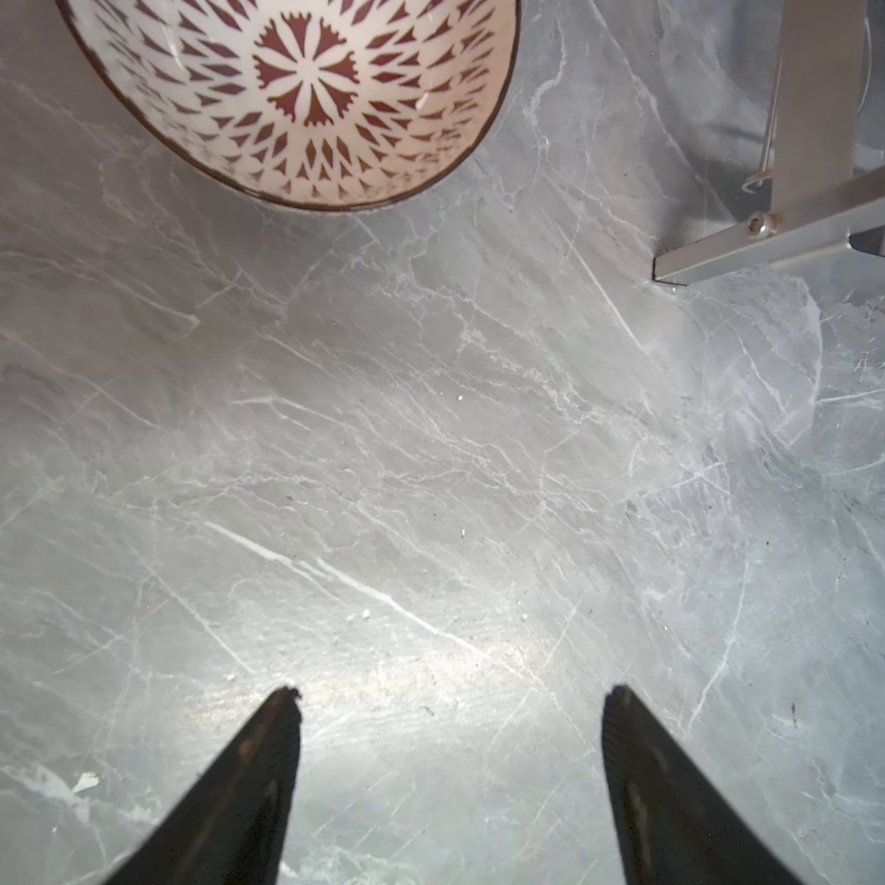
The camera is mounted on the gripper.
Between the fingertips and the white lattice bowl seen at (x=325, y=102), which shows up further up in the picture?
In the picture, the white lattice bowl seen at (x=325, y=102) appears further up.
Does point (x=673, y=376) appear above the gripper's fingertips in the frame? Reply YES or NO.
YES.
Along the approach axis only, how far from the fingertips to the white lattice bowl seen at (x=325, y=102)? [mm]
Projected onto the approach axis, the distance from the fingertips to the white lattice bowl comes to 135 mm.
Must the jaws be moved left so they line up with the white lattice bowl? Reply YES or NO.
YES
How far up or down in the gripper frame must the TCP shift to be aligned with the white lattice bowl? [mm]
The up/down move of the end effector in its own frame that lines it up with the white lattice bowl is 106 mm up.
